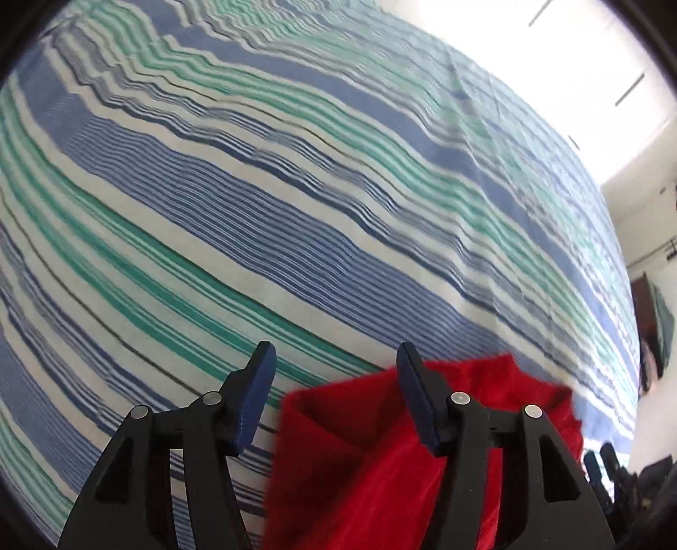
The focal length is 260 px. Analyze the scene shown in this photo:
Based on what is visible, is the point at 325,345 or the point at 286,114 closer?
the point at 325,345

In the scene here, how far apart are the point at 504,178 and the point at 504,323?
22.8cm

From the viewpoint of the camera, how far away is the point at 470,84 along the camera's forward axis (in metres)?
0.477

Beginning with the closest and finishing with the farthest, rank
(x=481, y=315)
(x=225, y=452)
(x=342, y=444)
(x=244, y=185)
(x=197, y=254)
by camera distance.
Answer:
1. (x=225, y=452)
2. (x=342, y=444)
3. (x=197, y=254)
4. (x=244, y=185)
5. (x=481, y=315)

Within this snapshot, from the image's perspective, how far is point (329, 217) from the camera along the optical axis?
7.17 inches

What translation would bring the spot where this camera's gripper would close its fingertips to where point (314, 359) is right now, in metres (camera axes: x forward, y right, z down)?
(0.016, -0.013, 0.014)

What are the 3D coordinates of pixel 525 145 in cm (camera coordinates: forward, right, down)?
(41.8, 43.3, -30.0)

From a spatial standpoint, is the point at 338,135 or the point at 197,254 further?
the point at 338,135

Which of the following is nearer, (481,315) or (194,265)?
(194,265)

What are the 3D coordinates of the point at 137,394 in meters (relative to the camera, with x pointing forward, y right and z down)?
(0.104, -0.113, 0.067)

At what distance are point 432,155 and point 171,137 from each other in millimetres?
263

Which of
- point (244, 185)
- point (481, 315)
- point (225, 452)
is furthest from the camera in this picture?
point (481, 315)

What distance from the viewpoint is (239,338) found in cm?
13.7

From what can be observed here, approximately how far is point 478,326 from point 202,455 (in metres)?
0.210

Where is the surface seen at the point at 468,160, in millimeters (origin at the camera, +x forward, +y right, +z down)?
(277, 169, -149)

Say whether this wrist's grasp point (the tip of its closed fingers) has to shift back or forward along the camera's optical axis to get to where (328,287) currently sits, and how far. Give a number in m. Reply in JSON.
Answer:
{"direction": "forward", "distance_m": 0.034}

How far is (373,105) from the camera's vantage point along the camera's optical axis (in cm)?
25.6

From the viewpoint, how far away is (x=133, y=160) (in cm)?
14.5

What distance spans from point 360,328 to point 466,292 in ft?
0.341

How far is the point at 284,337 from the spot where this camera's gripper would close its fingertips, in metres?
0.033

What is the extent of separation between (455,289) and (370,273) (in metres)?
0.078

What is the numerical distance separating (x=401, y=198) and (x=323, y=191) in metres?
0.070

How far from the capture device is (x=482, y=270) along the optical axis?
0.213 meters

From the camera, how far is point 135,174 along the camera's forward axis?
0.143 metres

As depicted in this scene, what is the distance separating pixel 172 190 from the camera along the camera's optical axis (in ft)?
0.491

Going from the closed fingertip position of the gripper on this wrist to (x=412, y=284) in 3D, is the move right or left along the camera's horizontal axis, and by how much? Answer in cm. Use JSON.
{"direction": "right", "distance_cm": 5.7}

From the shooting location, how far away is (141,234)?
0.134 m
